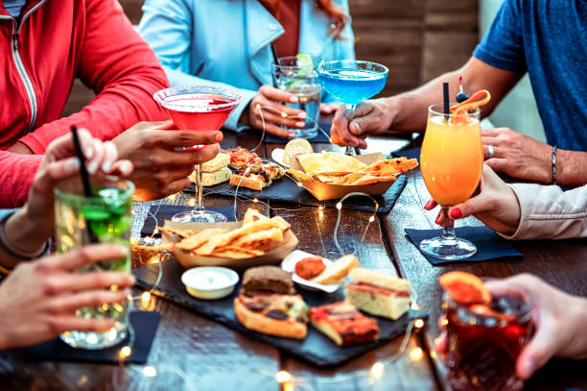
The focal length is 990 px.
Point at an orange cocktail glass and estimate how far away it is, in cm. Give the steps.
Position in the image: (451, 173)
Edges: (447, 257), (453, 113)
Apparent span = sqrt((453 - 447)**2 + (257 - 113)**2) = 144 px
Actual span ~ 17.2 cm
Distance from the camera = focal length * actual span / apparent span = 990 * 17.2 / 144 = 118.2 cm
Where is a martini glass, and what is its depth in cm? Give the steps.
Position in the image: (199, 119)
Edges: (198, 85), (199, 222)
Apparent span = sqrt((199 - 198)**2 + (222 - 85)**2) = 137 px
Actual span ~ 17.2 cm
Distance from the camera = focal length * actual span / apparent span = 990 * 17.2 / 137 = 124.3 cm
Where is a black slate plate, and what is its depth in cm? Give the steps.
Position in the image: (297, 349)
Edges: (139, 282), (401, 334)
Apparent span = sqrt((401 - 139)**2 + (334 - 282)**2) = 267 px
Actual span ~ 26.9 cm
Distance from the camera = focal length * actual span / apparent span = 990 * 26.9 / 267 = 99.7 cm
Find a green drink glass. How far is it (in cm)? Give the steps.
Position in the image: (101, 230)
Edges: (93, 178), (101, 347)
Apparent span = sqrt((101 - 93)**2 + (347 - 178)**2) = 169 px
Actual span ~ 16.0 cm
Distance from the camera = focal length * actual span / apparent span = 990 * 16.0 / 169 = 93.7 cm
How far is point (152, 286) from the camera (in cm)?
105.8
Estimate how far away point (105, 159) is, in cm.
96.4
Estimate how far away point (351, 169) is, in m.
1.365
